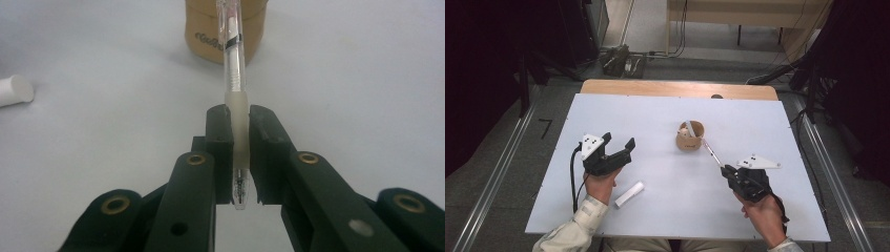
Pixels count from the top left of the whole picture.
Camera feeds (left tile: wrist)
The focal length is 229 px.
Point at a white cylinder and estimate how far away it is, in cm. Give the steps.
Location: (15, 90)
Opposite edges: (13, 76), (17, 103)
Size in the image = √((17 - 13)² + (103 - 76)²) = 27 px
Real size ≈ 2.5 cm
Depth = focal length · real size / size in the image = 229 · 2.5 / 27 = 21.2 cm
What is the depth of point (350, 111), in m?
0.215
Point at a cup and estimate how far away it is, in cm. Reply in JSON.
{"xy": [204, 19], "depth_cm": 20.1}
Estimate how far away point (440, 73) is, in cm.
23.5
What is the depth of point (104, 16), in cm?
29.6
